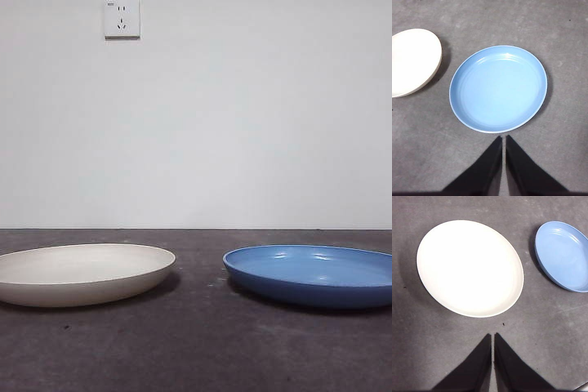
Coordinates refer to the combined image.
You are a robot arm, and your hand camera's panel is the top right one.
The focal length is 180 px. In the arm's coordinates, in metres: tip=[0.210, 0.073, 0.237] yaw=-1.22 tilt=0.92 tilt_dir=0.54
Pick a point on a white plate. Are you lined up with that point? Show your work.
White plate: pixel (404, 62)
Where the gripper would land if lowered straight down: (532, 180)
Gap right in the picture ≈ -0.289 m
Gap up in the picture ≈ 0.266 m
Picture right, in the arm's axes = (cos(yaw), sin(yaw)) = (cos(-1.22), sin(-1.22)) = (0.344, -0.939)
Picture up, in the arm's axes = (-sin(yaw), cos(yaw)) = (0.939, 0.344)
Move = gap right * picture right + gap up * picture up = -0.289 * (0.344, -0.939) + 0.266 * (0.939, 0.344) = (0.150, 0.363) m
Target = tip + move = (0.210, 0.073) + (0.150, 0.363) = (0.360, 0.436) m
Distance to move = sqrt(0.150^2 + 0.363^2) = 0.393 m
Lined up (within 0.02 m)? 0.393 >= 0.02, so no
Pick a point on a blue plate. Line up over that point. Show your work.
Blue plate: pixel (498, 88)
Where the gripper would land if lowered straight down: (532, 180)
Gap right in the picture ≈ -0.058 m
Gap up in the picture ≈ 0.177 m
Picture right, in the arm's axes = (cos(yaw), sin(yaw)) = (cos(-1.22), sin(-1.22)) = (0.344, -0.939)
Picture up, in the arm's axes = (-sin(yaw), cos(yaw)) = (0.939, 0.344)
Move = gap right * picture right + gap up * picture up = -0.058 * (0.344, -0.939) + 0.177 * (0.939, 0.344) = (0.146, 0.115) m
Target = tip + move = (0.210, 0.073) + (0.146, 0.115) = (0.356, 0.188) m
Distance to move = sqrt(0.146^2 + 0.115^2) = 0.186 m
Already lined up (within 0.02 m)? 0.186 >= 0.02, so no
